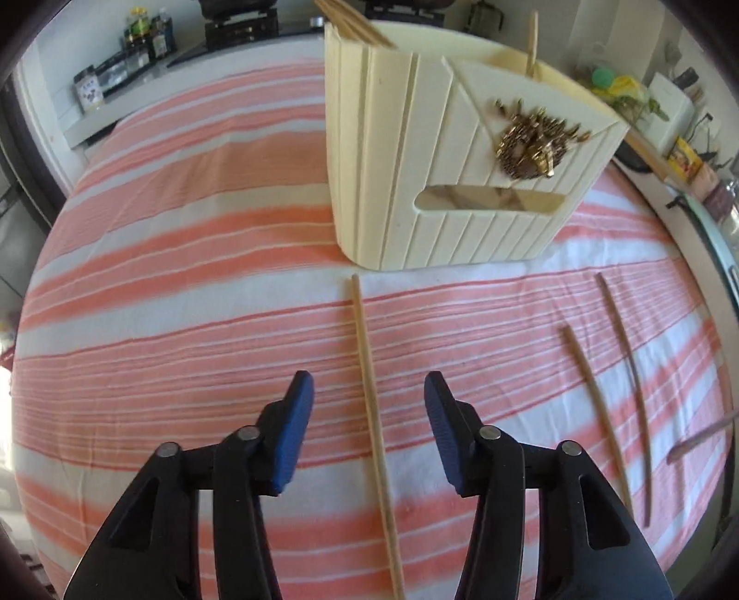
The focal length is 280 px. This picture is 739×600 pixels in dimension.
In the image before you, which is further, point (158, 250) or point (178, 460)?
point (158, 250)

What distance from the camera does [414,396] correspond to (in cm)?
13.4

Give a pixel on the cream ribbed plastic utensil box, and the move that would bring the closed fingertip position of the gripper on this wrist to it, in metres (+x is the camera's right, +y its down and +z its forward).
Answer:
(444,153), offset (0.030, -0.094, -0.034)

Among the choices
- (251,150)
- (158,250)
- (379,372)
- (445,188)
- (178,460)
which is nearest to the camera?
(178,460)

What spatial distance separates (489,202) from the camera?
126 millimetres

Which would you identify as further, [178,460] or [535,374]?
[535,374]

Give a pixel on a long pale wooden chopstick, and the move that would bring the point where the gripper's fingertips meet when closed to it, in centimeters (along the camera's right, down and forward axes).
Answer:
[375,434], offset (0.4, 2.6, -0.7)

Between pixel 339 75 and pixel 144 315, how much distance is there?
0.17m

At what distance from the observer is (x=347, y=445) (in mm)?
121

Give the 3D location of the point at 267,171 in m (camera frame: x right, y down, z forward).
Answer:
(-0.080, -0.108, 0.201)

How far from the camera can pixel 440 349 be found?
0.478 ft

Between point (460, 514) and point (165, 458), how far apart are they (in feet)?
0.42

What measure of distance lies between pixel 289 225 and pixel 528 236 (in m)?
0.15

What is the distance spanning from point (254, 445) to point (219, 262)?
0.12 meters

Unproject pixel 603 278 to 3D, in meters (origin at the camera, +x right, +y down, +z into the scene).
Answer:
(0.203, -0.023, 0.182)

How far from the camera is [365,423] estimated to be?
0.414ft

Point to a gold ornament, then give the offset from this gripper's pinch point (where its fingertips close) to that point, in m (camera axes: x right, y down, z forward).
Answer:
(531, 139), offset (0.067, -0.102, -0.043)

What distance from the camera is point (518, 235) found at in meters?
0.15

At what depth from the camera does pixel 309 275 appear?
160 mm

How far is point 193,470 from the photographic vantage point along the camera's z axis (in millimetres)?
63
